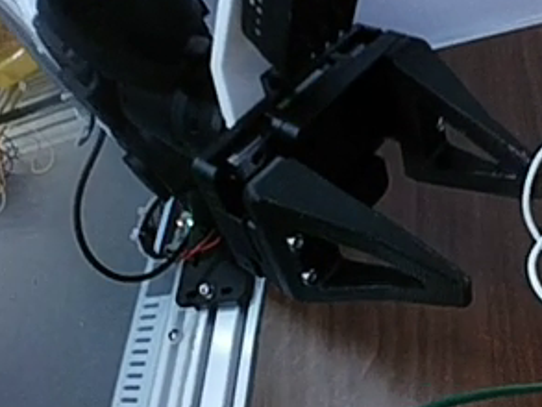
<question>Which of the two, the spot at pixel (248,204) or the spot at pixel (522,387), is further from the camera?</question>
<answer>the spot at pixel (522,387)</answer>
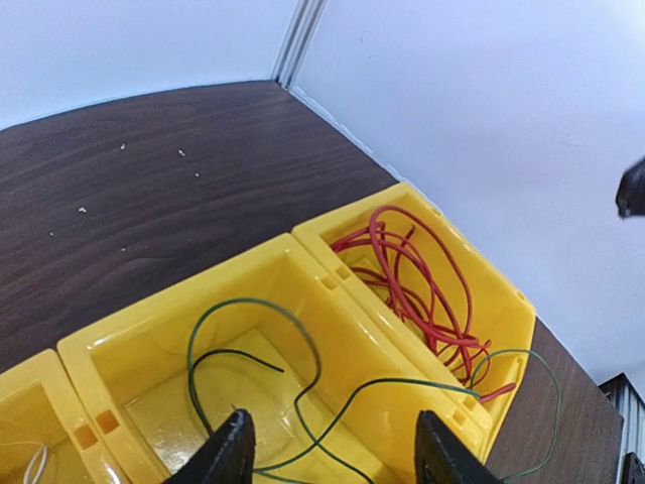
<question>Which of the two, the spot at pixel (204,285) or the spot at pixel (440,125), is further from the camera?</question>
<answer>the spot at pixel (440,125)</answer>
